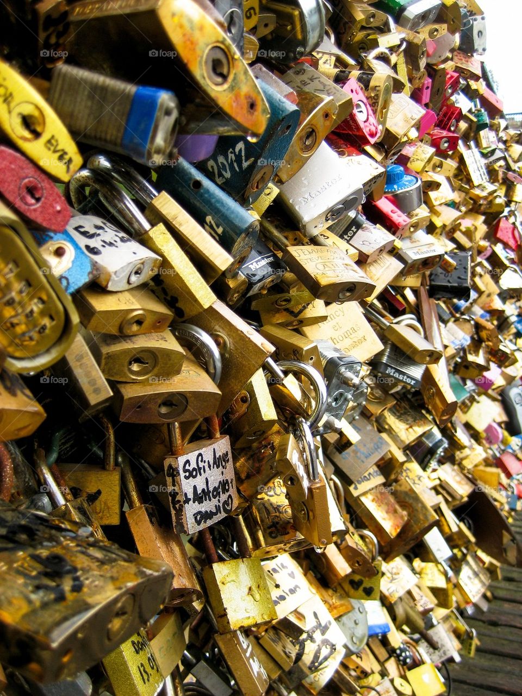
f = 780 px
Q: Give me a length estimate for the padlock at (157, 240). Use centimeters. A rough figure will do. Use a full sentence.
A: Lengthwise, the padlock at (157, 240) comes in at around 7 centimetres.
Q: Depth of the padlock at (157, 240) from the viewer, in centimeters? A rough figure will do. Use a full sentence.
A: The padlock at (157, 240) sits 28 centimetres from the camera.
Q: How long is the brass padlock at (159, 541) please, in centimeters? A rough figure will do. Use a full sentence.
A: The span of the brass padlock at (159, 541) along its longest direction is 6 centimetres.
